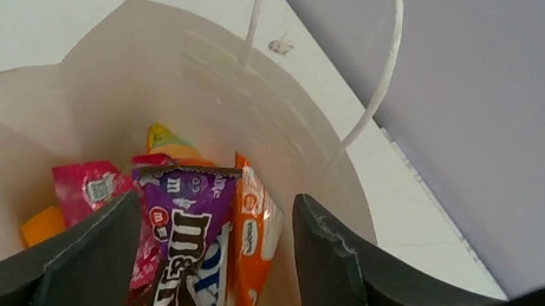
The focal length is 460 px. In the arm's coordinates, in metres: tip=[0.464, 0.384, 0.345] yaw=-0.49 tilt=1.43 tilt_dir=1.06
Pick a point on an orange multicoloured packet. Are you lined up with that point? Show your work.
Orange multicoloured packet: at (257, 216)
Spot straight below the gripper: (188, 298)
Error right in the image ≈ 0.036 m
Error up in the image ≈ 0.047 m
Image right, in the arm's axes = (cos(yaw), sin(yaw)) = (cos(-0.49), sin(-0.49)) = (0.882, -0.471)
Image up, in the arm's axes = (-sin(yaw), cos(yaw)) = (0.471, 0.882)
Move = error right · image right + error up · image up = 0.036 · (0.882, -0.471) + 0.047 · (0.471, 0.882) = (0.054, 0.024) m
Target = tip + move = (0.464, 0.384) + (0.054, 0.024) = (0.518, 0.408) m
Length of the move = √(0.054² + 0.024²) = 0.059 m
Lined up (within 0.02 m)? 0.059 ≥ 0.02, so no
